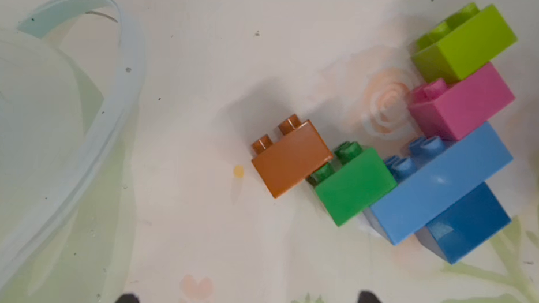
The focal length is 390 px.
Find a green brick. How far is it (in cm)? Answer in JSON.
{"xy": [468, 40], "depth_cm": 18.2}
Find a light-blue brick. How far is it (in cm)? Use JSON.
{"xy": [441, 176], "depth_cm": 17.5}
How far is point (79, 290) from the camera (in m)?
0.206
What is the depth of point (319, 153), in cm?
17.8
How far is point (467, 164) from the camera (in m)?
0.175
